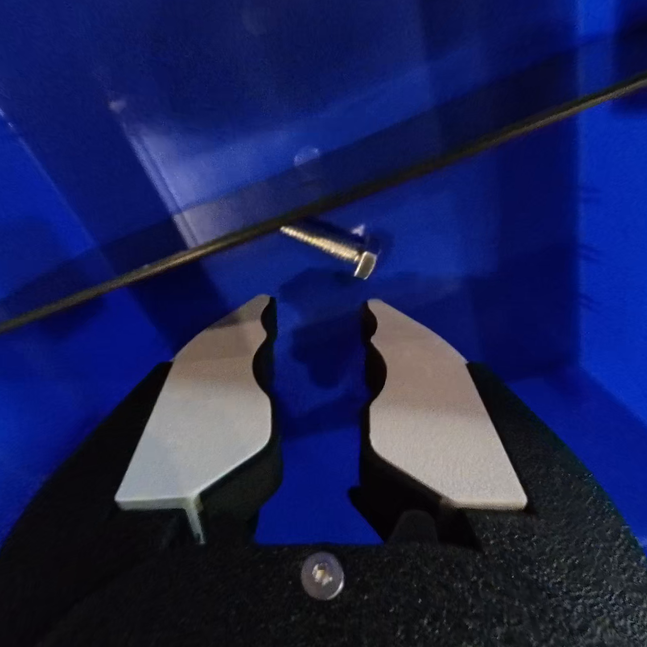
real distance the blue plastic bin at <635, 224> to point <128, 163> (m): 0.17
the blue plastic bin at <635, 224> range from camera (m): 0.12
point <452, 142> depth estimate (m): 0.13
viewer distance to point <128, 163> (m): 0.13
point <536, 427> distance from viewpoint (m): 0.07
